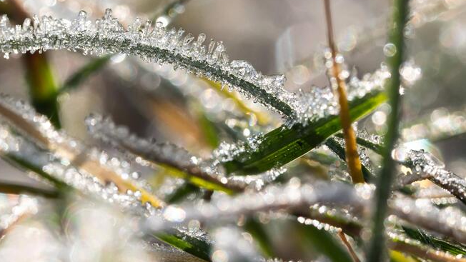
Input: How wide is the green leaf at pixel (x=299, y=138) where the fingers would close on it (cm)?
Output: 0.4 cm
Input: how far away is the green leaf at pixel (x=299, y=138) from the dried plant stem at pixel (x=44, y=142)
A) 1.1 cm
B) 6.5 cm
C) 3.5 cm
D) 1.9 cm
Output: C
